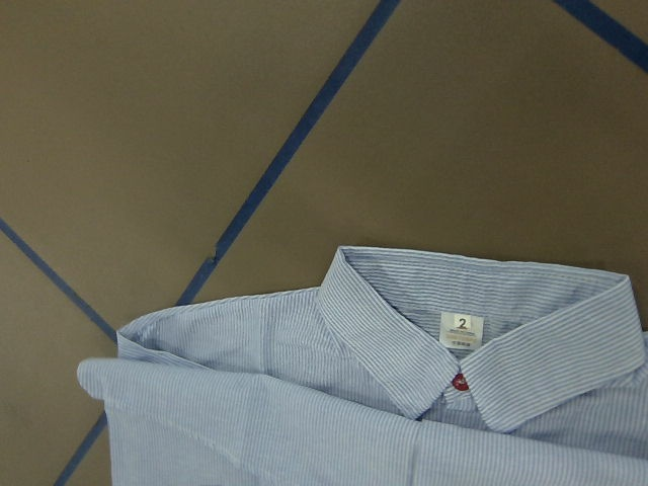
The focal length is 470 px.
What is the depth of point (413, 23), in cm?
27.0
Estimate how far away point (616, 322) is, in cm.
25.0
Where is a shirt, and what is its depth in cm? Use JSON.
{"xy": [557, 375], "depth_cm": 26.1}
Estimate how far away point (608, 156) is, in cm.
24.9
